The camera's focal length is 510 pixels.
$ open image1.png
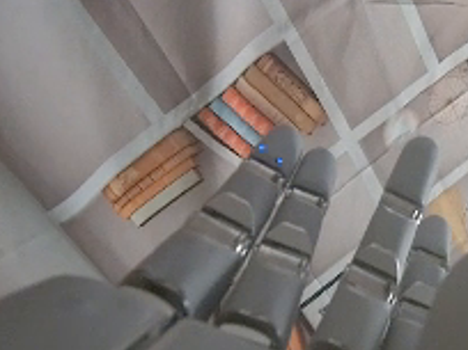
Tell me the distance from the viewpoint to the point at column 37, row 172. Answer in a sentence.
The point at column 37, row 172 lies at roughly 0.673 meters from the camera.
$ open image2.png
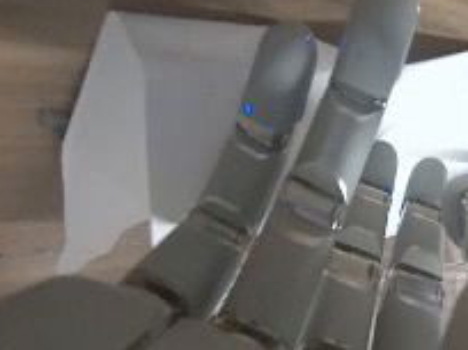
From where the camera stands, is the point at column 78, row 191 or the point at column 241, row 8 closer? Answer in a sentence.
Measured from the camera, the closer of the point at column 78, row 191 and the point at column 241, row 8 is the point at column 241, row 8.
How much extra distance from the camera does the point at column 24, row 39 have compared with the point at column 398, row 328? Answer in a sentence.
From the camera, the point at column 24, row 39 is more distant than the point at column 398, row 328 by 0.050 meters.
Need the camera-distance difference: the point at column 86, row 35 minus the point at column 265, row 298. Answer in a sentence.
From the camera, the point at column 86, row 35 is more distant than the point at column 265, row 298 by 0.059 meters.
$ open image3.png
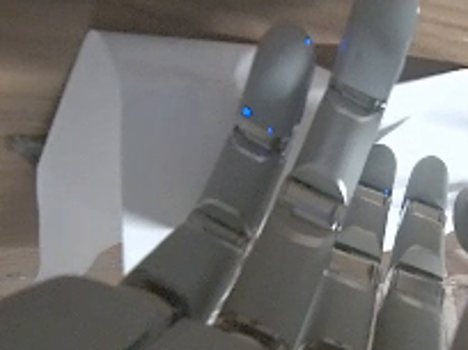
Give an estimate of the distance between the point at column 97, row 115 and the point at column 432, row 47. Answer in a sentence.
The point at column 432, row 47 lies at a distance from the point at column 97, row 115 of about 0.106 meters.
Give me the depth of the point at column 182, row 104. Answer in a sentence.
The image puts the point at column 182, row 104 at a depth of 0.161 meters.
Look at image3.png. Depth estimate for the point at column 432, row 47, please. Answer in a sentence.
Along the camera's viewing axis, the point at column 432, row 47 is 0.169 meters out.
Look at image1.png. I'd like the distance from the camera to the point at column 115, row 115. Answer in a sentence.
The point at column 115, row 115 appears at a camera distance of 0.672 meters.
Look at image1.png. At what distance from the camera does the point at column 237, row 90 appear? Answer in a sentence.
From the lens, the point at column 237, row 90 is about 0.664 meters away.
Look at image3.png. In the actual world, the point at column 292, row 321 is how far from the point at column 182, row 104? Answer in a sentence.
Taking depth into account, the point at column 292, row 321 and the point at column 182, row 104 are 0.081 meters apart.
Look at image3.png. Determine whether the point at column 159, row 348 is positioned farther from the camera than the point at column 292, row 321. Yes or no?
no
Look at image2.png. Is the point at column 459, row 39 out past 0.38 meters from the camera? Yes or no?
no
